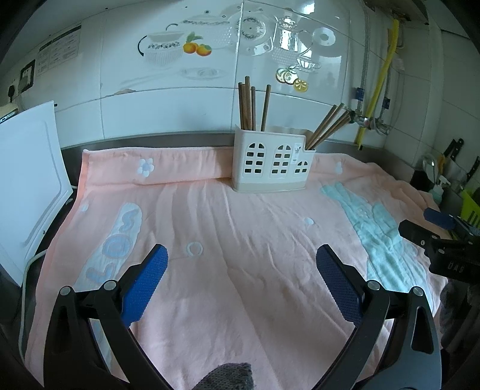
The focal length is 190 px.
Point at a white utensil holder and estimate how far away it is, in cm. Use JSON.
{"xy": [272, 160], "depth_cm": 39.5}
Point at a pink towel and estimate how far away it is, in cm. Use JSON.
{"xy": [242, 291], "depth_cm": 21.9}
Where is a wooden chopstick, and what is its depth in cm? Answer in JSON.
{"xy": [254, 98], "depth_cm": 29.1}
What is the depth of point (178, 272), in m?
0.23
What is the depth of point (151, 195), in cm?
37.4
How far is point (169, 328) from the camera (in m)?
0.16
